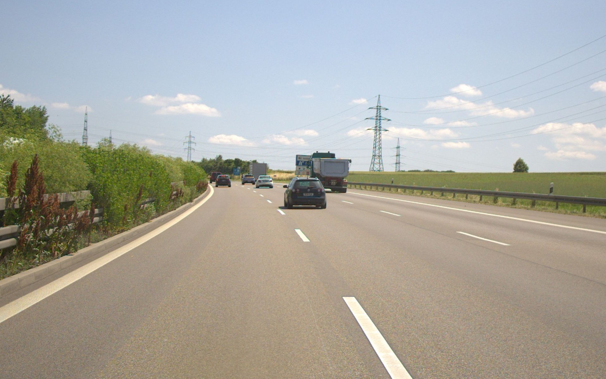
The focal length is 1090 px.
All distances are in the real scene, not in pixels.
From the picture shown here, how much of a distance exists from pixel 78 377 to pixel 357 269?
9700 millimetres

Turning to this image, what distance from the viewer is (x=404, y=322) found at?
1116 cm

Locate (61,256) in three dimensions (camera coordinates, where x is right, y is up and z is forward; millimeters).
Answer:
(-4016, -1111, 18140)

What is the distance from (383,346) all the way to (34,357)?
9.90 feet

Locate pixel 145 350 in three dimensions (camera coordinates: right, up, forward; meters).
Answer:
(-1.37, -1.38, 9.48)

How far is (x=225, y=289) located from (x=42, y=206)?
4.14 meters

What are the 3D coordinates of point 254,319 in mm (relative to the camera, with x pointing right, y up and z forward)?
(-508, -1358, 11480)

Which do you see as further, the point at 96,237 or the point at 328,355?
the point at 96,237

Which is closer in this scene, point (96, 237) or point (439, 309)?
point (439, 309)

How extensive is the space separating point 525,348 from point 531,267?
858cm

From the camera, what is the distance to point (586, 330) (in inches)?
424

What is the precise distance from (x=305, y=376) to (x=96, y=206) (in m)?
15.1

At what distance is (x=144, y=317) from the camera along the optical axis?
1163 cm

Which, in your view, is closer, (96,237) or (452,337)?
(452,337)

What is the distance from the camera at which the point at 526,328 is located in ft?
35.5

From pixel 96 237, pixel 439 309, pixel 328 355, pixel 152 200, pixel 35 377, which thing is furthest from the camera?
pixel 152 200

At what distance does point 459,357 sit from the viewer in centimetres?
912

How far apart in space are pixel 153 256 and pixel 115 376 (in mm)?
12092

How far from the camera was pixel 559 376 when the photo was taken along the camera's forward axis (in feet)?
27.3

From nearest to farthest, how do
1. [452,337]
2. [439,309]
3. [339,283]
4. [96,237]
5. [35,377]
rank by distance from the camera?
[35,377], [452,337], [439,309], [339,283], [96,237]

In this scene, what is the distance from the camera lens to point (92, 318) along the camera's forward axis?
1154 centimetres

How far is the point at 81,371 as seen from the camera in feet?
27.9

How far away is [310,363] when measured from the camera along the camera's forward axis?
8.89 meters
